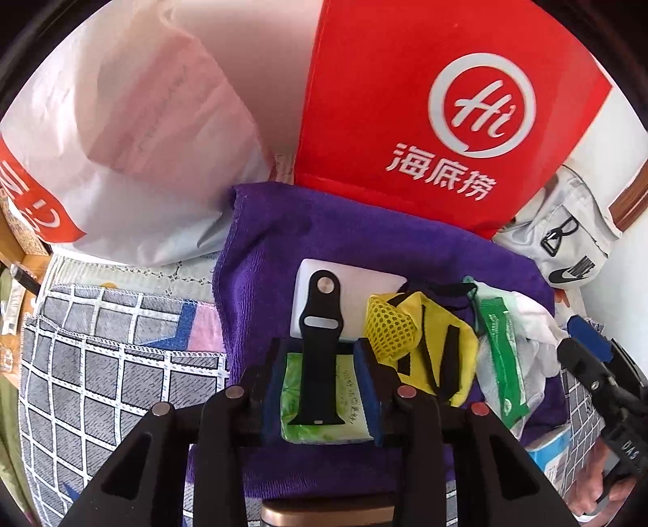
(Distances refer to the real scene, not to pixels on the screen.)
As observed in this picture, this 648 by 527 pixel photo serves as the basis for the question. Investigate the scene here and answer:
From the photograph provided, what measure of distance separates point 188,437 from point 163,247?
0.132 meters

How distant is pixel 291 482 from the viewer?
0.098 meters

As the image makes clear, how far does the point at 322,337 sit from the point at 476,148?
17.3cm

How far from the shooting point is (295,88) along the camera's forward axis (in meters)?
0.187

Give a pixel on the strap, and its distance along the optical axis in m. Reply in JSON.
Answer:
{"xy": [319, 357], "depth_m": 0.141}

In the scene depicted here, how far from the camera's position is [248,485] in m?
0.090

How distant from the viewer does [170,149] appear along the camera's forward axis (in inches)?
3.60

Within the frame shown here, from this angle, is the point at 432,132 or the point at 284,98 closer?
the point at 432,132

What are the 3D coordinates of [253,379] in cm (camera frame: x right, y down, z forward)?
(-2.5, 3.7, 8.7)

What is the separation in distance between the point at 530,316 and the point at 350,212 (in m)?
0.207

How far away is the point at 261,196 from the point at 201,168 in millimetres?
48

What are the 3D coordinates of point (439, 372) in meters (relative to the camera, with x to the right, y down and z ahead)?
(0.085, 0.065, 0.156)

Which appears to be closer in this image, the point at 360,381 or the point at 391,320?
the point at 360,381

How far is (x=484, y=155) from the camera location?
0.140 meters

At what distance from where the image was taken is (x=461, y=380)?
0.153 meters

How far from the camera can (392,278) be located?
169mm

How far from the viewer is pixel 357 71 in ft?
0.342

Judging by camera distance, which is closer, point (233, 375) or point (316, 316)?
point (233, 375)
